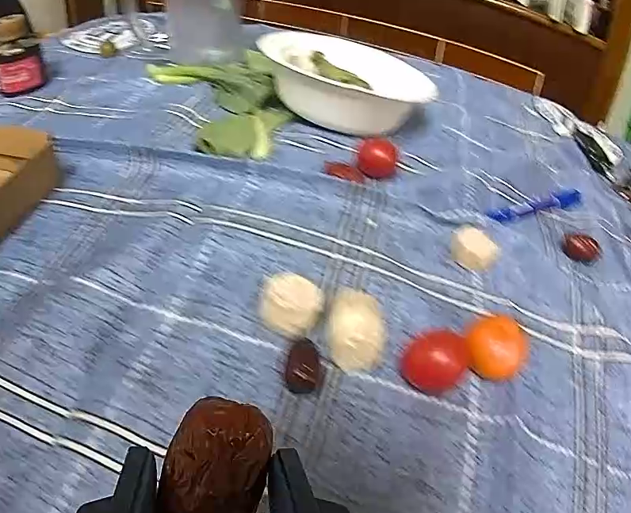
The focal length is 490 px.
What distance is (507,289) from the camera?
289 mm

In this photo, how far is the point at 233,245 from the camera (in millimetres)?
277

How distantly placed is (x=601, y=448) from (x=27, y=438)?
0.280 meters

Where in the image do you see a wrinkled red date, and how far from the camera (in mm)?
(212,482), 94 mm

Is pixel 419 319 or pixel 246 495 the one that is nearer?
pixel 246 495

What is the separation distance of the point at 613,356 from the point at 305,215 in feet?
0.698

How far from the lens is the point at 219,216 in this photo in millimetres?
296

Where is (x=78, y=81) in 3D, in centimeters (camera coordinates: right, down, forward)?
(-24.3, -20.0, 45.9)

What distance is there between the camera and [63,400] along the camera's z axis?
0.186m

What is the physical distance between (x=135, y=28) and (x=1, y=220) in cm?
33.4

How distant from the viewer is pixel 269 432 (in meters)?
0.111

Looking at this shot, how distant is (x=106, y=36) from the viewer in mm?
562

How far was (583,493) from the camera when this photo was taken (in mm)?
190

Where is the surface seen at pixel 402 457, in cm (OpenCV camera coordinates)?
(4.0, 8.4, 19.5)

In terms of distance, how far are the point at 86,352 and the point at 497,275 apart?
0.800 ft

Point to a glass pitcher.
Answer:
(203,1)

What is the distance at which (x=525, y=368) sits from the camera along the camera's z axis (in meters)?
0.243

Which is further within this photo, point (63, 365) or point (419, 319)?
point (419, 319)

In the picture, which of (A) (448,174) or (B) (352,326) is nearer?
(B) (352,326)

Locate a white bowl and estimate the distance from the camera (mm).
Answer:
(381, 104), 365 mm
